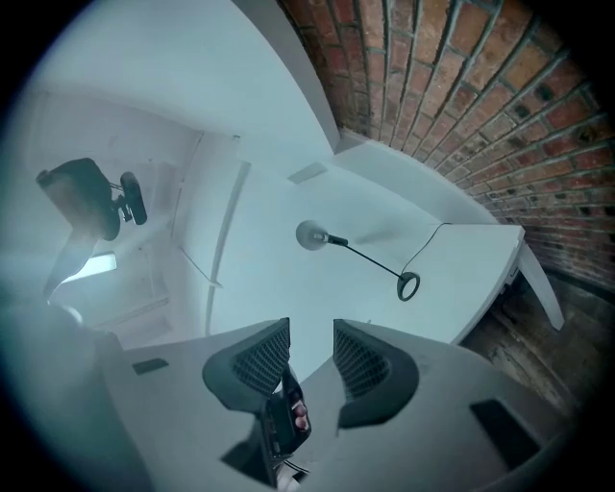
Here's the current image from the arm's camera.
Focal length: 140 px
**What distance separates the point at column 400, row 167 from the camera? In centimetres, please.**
about 55.5 cm

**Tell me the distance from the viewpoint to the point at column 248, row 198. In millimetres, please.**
about 1044 mm

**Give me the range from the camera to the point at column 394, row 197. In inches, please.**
about 24.9 in

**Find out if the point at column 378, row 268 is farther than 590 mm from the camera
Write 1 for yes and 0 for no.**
1

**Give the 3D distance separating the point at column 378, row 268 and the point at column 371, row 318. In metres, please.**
about 0.315 m

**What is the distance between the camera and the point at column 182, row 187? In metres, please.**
about 1.270 m

